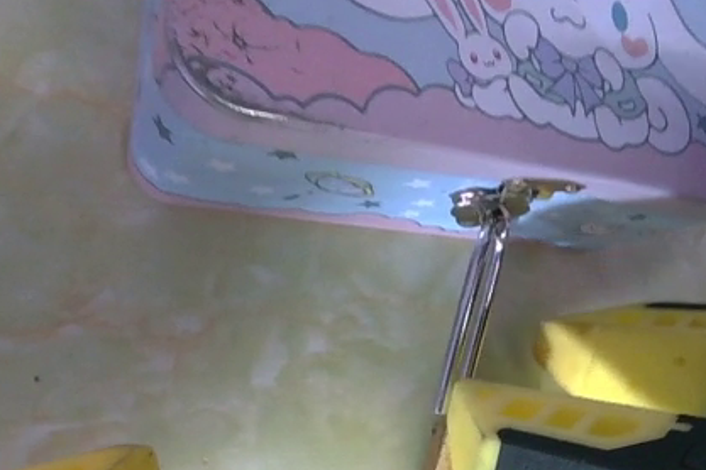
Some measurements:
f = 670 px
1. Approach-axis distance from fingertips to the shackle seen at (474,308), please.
8.3 cm
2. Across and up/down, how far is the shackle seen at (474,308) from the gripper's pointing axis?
right: 0.9 cm, down: 3.7 cm
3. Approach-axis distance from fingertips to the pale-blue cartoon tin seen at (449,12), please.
7.6 cm
